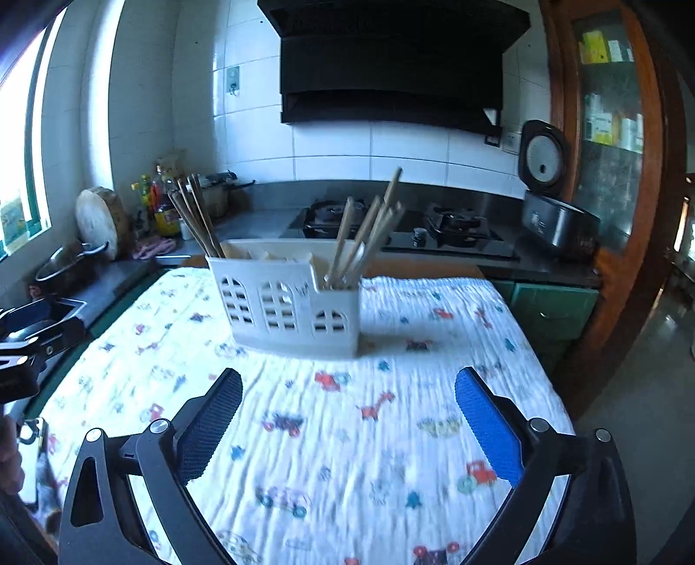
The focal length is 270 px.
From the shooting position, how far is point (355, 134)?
0.95m

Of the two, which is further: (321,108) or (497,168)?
(497,168)

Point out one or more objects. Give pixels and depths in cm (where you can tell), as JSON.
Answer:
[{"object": "white utensil caddy", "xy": [282, 304], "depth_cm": 31.2}, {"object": "wooden cabinet", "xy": [608, 131]}, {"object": "rice cooker", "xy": [556, 217], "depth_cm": 65.6}, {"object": "cartoon-print cloth", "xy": [347, 435], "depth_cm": 25.2}, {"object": "gas stove", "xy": [399, 226]}]

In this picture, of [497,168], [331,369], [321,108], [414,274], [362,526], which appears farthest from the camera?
[497,168]

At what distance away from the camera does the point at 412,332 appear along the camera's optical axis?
0.40 metres

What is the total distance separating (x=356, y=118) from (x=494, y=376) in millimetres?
982

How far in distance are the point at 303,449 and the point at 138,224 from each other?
98.5 cm

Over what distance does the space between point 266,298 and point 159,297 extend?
36.2 centimetres

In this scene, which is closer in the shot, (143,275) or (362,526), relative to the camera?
(362,526)

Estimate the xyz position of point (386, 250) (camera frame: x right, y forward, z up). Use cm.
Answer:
(11.0, 72.2, 12.4)

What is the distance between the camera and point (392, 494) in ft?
0.64

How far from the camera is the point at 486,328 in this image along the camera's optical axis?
40.1 cm

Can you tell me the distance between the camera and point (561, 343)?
743mm

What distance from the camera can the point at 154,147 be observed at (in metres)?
0.86

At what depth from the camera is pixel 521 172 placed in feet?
2.61

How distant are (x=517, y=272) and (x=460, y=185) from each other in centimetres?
55.8

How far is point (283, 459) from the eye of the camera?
0.23 meters

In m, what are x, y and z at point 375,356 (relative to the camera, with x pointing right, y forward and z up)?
(0.040, 0.357, -0.082)
